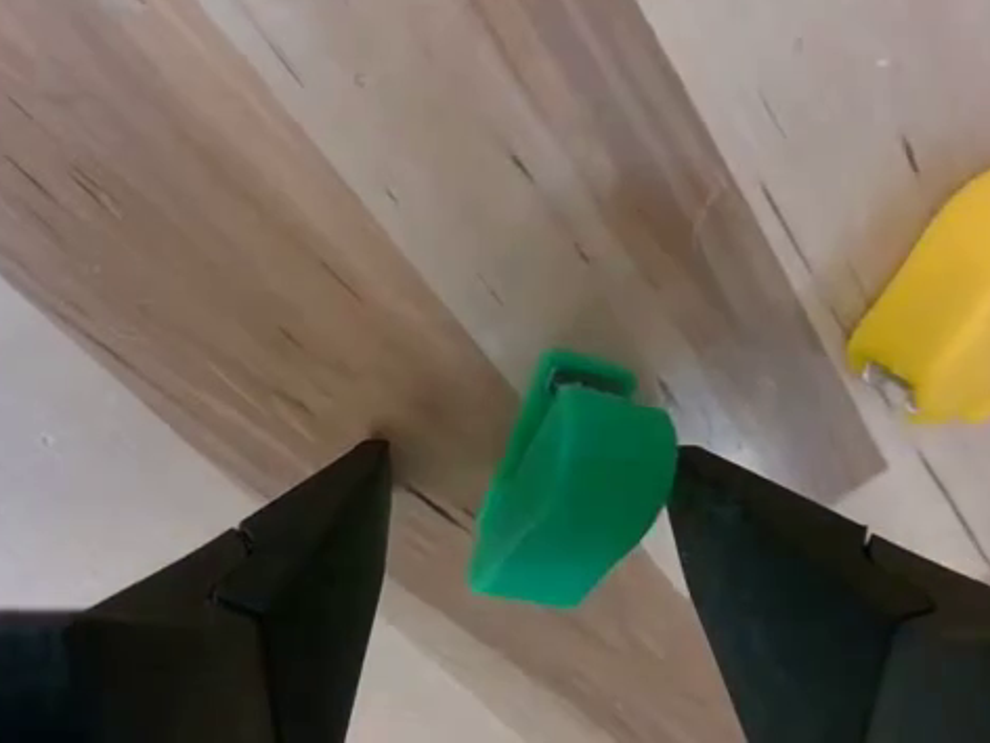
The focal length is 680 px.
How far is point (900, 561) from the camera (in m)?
0.069
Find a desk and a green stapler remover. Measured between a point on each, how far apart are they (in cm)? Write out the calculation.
Desk: at (51, 450), depth ≈ 9.9 cm
Green stapler remover: at (571, 502), depth ≈ 8.8 cm
Difference in the image plane ≈ 7.5 cm
Depth difference = 9.9 - 8.8 = 1.1 cm
Distance = √(difference in the image plane² + depth difference²) = √(7.5² + 1.1²) = 7.6 cm
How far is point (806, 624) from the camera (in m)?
0.072
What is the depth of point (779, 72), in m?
0.091
